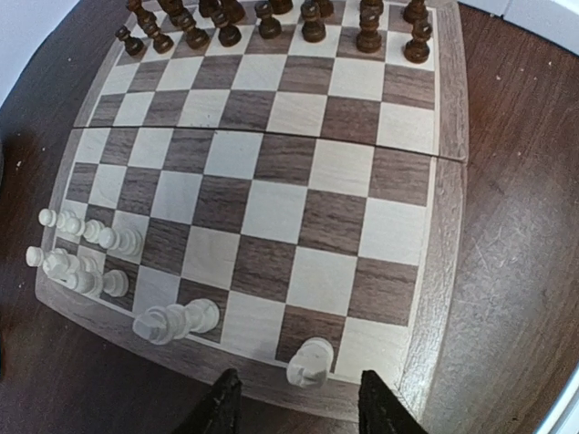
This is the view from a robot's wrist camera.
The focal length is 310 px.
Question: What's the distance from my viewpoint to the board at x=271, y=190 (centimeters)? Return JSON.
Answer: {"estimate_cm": 16.0}

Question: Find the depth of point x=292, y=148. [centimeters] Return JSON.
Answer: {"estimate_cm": 16.3}

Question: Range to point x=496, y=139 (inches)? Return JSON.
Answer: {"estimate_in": 6.5}

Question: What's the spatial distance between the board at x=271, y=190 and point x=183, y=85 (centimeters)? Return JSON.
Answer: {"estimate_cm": 10.3}

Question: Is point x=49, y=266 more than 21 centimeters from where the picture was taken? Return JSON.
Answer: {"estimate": false}

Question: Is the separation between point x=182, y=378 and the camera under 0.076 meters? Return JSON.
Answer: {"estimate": false}

